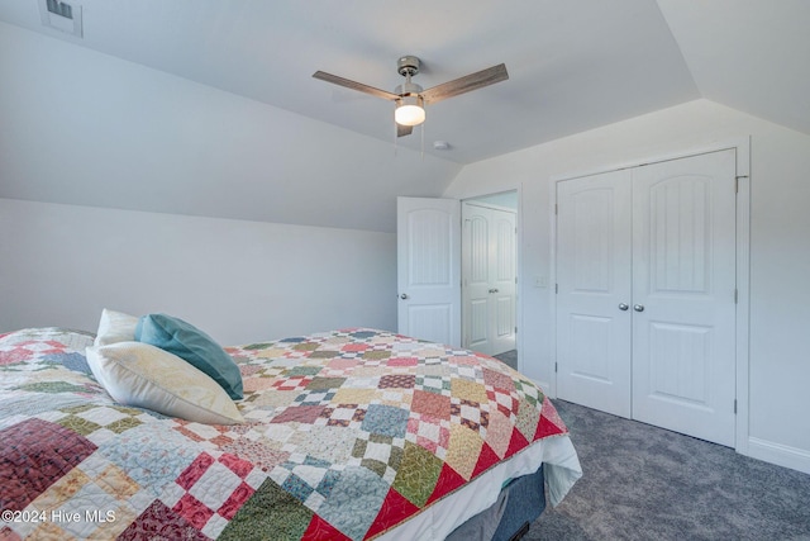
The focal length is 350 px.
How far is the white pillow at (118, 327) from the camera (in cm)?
142.9
